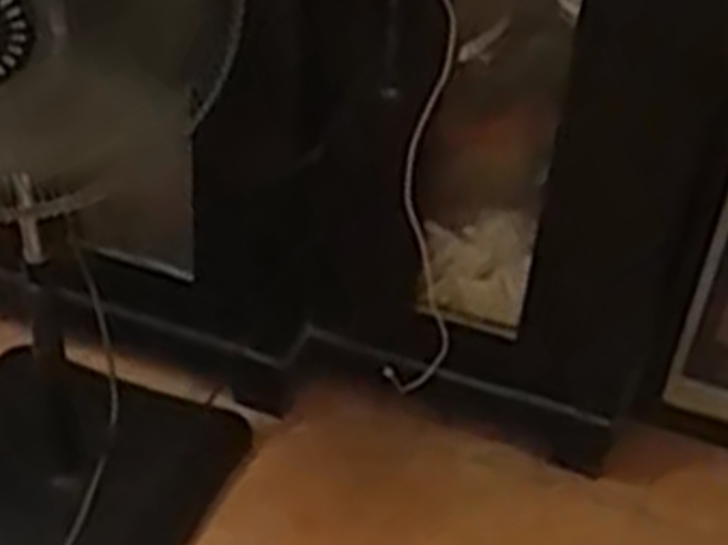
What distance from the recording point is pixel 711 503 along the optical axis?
6.109 feet

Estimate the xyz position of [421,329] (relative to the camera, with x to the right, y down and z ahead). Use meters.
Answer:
(0.070, 0.069, 1.853)

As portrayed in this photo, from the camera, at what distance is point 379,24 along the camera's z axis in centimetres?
158.9

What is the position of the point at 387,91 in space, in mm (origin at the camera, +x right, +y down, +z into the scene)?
(25, -193, 1648)

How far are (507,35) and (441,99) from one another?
9.8 centimetres

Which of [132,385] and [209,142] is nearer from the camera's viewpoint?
[209,142]

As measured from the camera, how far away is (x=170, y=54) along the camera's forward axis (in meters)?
1.54

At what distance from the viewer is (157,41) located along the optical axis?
5.006 feet

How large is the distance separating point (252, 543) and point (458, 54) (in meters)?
0.62

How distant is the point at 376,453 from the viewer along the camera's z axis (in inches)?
74.85

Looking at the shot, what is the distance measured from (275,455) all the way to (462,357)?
0.27 meters

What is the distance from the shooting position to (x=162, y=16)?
4.902 feet

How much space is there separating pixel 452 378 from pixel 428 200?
0.755ft

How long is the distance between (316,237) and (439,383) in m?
0.25

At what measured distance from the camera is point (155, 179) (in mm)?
1705

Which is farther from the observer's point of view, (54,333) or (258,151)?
(54,333)

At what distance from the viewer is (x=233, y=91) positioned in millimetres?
1643

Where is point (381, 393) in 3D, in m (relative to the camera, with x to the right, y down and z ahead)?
(0.021, 0.152, 1.902)

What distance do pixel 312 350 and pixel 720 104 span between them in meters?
0.57

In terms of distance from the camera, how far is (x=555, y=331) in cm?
186.9
